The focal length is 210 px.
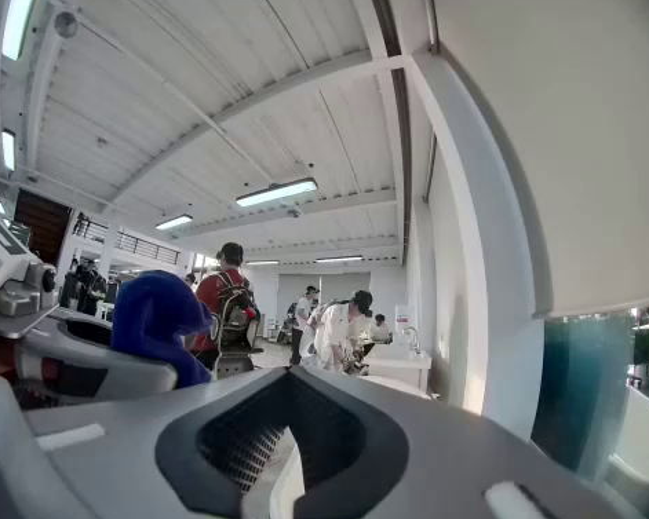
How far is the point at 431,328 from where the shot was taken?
6.835 ft

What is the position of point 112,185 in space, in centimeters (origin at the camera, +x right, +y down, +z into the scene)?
(-370.0, -139.8, 247.0)

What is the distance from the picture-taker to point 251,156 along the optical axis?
7.696 feet

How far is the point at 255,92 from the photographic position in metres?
1.546

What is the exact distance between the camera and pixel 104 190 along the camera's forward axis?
8.408 feet

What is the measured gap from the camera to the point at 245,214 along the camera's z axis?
12.021 ft

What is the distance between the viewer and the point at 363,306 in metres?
2.022

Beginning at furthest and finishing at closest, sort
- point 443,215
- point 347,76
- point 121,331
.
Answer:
point 443,215 → point 347,76 → point 121,331

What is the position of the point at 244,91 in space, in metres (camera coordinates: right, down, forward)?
(-0.677, -1.561, 1.529)

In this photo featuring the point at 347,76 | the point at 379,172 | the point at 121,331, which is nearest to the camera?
the point at 121,331

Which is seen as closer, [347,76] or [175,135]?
[347,76]

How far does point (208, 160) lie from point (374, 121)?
202.5 cm

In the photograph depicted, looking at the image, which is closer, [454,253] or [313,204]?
[454,253]

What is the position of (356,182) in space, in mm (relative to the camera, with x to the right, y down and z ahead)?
(459, -1082, 2867)

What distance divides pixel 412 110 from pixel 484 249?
1498 millimetres

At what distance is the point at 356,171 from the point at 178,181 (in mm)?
2631

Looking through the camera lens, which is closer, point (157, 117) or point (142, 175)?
point (157, 117)

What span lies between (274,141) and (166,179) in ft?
6.229

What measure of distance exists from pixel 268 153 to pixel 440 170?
6.200 feet

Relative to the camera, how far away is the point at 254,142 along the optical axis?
214.0 centimetres

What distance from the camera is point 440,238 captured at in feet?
6.575

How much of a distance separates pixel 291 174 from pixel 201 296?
2073mm

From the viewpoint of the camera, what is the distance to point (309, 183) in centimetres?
236.5
